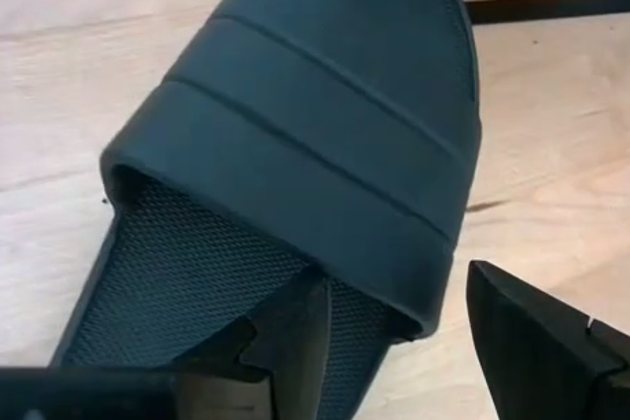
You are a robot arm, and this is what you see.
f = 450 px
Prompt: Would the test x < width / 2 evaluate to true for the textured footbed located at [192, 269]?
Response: yes

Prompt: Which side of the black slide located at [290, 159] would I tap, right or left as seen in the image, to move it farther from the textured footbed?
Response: left

